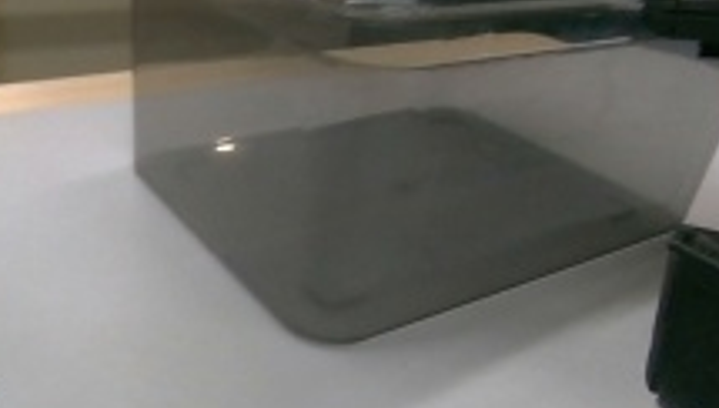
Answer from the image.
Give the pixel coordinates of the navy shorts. No navy shorts in view.
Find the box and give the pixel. 413,192
